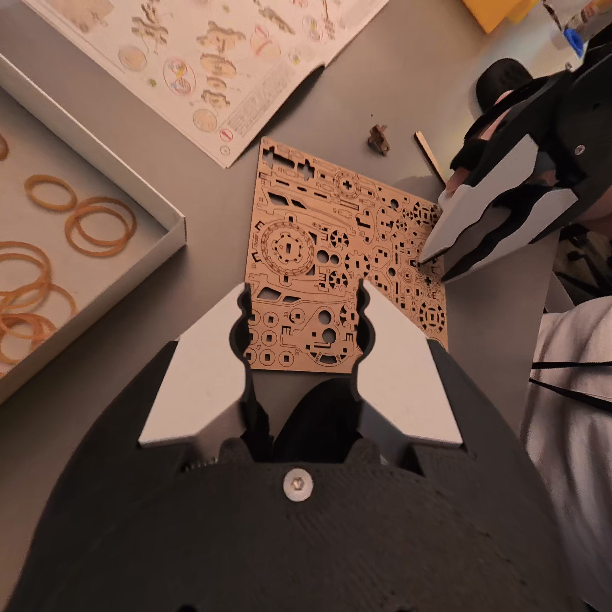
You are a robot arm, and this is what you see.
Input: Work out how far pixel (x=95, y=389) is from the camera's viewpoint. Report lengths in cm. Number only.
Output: 12.9
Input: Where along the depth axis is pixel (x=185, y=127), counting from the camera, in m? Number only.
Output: 0.169
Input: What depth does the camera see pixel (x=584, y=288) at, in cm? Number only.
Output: 159.7
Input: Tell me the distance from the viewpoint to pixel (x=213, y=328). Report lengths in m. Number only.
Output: 0.098
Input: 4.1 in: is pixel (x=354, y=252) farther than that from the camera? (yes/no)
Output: yes
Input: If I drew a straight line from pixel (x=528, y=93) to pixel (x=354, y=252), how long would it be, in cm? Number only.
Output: 16.9
